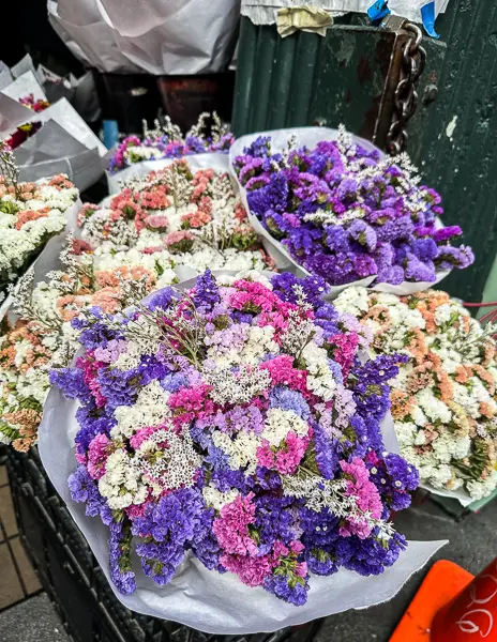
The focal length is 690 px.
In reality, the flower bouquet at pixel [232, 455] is 13.1in wide.
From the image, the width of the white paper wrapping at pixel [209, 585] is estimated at 13.7in.
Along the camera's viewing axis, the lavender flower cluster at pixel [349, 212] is 32.3in out.
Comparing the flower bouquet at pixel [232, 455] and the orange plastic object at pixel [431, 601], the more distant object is the orange plastic object.
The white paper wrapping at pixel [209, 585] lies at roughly 25.4in from the camera.
